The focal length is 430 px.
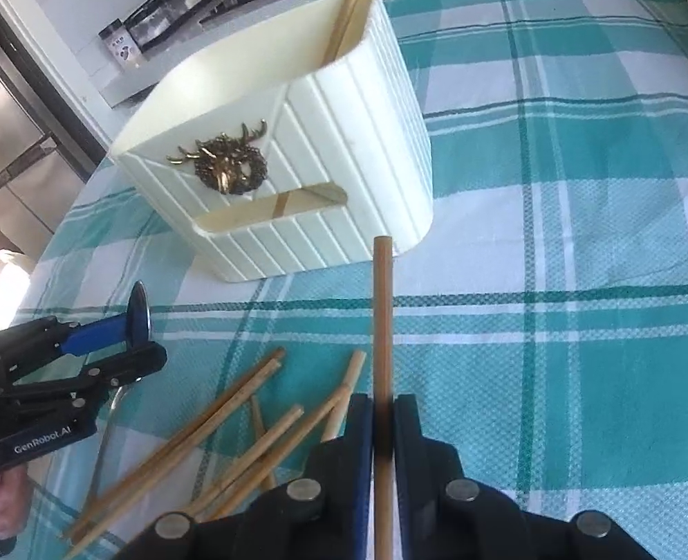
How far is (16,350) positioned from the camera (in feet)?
0.680

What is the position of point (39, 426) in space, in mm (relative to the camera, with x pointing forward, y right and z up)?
(155, -147, -67)

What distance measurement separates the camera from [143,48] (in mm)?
751

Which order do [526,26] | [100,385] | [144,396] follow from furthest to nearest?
[526,26]
[144,396]
[100,385]

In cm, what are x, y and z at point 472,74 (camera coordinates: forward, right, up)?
(33.0, 10.9, 18.2)

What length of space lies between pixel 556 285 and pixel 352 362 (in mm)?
113

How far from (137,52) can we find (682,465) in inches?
40.24

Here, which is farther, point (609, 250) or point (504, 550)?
point (609, 250)

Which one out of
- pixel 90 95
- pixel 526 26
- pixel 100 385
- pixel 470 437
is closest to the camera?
pixel 470 437

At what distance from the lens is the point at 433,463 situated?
81mm

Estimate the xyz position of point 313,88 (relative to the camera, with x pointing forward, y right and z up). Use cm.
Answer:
(16.2, -1.4, 7.8)

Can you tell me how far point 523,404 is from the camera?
172 mm

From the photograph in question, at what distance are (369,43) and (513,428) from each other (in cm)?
18.0

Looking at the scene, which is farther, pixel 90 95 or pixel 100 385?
pixel 90 95

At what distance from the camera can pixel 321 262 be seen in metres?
0.258

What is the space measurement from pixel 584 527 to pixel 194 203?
0.228 m

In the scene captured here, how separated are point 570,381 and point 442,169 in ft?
0.537

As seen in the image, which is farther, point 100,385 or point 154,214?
point 154,214

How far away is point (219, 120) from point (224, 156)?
0.021 m

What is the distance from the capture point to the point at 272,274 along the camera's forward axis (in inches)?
10.86

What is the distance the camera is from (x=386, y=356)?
0.129 meters

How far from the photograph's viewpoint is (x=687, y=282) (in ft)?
0.539

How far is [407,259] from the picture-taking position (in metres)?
0.243
